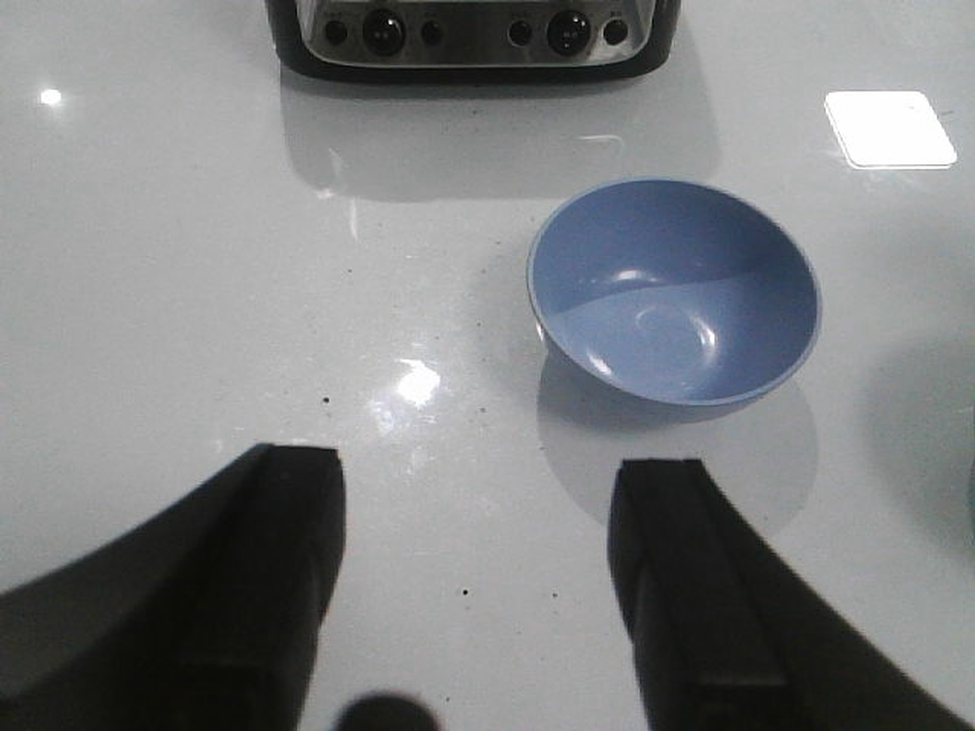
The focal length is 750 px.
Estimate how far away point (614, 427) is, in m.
0.37
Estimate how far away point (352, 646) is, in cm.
30.5
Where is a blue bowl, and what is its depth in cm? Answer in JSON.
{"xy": [671, 299], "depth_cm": 40.3}
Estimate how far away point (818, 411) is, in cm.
37.2
